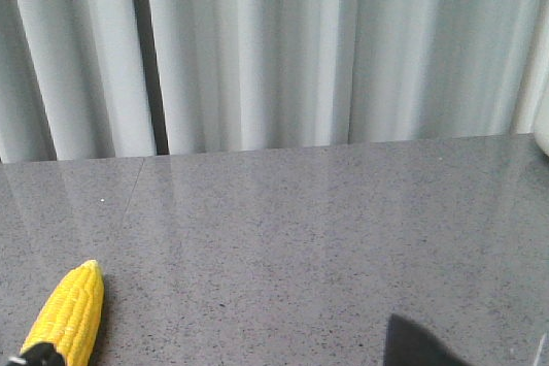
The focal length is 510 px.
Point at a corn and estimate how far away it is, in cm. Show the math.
Pixel: (67, 324)
Endpoints: (36, 320), (94, 339)
Size in the image = sqrt((94 - 36)**2 + (339 - 320)**2) = 61 px
Actual size ~ 4.7 cm
Distance from the camera = focal length * actual size / size in the image = 510 * 4.7 / 61 = 39.3 cm
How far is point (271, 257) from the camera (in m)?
0.529
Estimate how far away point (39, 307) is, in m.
0.482
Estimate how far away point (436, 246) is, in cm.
52.5
